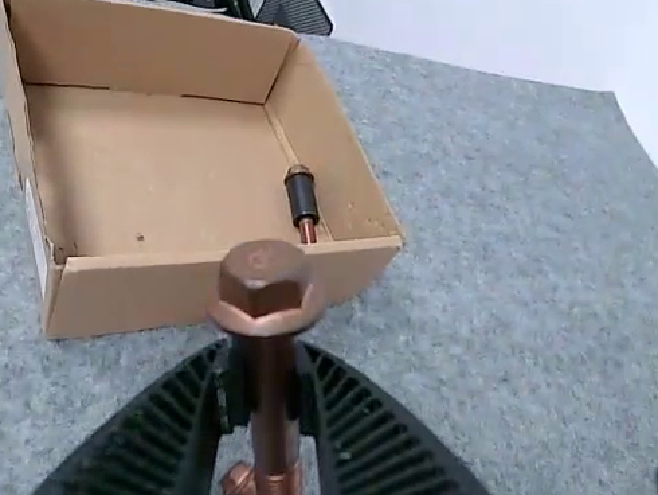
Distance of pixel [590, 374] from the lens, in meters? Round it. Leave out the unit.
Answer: 0.43
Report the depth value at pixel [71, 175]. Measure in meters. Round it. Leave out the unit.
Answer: 0.36
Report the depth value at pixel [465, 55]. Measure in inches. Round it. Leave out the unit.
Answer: 33
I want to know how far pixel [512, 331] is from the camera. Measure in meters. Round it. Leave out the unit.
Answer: 0.43
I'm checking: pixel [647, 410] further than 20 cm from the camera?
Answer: Yes
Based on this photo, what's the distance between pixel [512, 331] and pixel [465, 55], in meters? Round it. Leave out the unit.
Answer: 0.51
